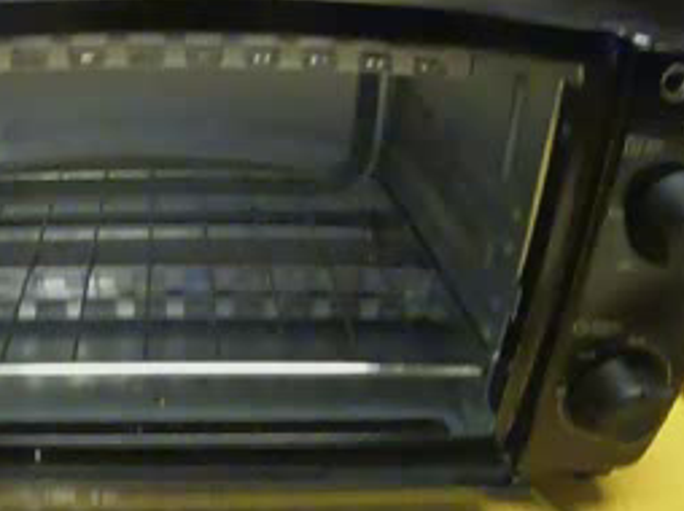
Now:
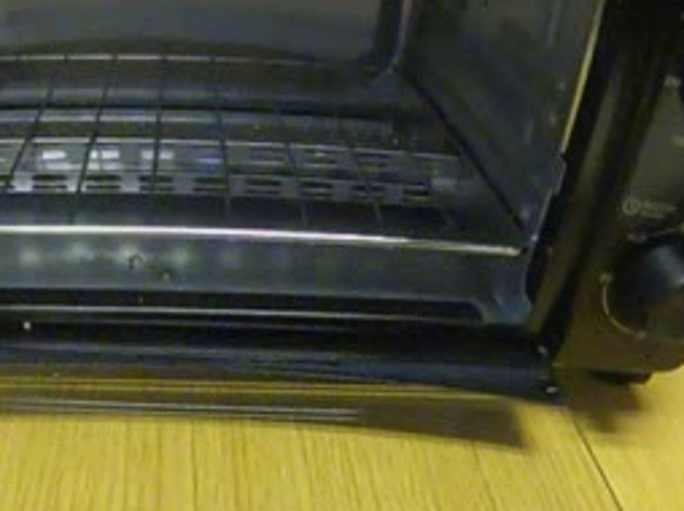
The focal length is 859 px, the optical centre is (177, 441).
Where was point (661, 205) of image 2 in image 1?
[609, 324]
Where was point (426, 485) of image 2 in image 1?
out of view
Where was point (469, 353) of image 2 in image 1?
[442, 457]
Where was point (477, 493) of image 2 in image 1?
out of view
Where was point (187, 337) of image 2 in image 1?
[182, 458]
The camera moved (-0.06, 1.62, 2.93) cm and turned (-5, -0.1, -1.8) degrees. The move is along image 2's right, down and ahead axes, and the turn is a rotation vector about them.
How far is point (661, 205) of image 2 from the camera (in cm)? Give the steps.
In image 1: (609, 324)
Lens distortion: too large to triangulate
Estimated depth ≈ 19.9 cm
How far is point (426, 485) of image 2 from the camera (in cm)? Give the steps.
In image 1: out of view, so can't triangulate
Estimated depth ≈ 23.6 cm
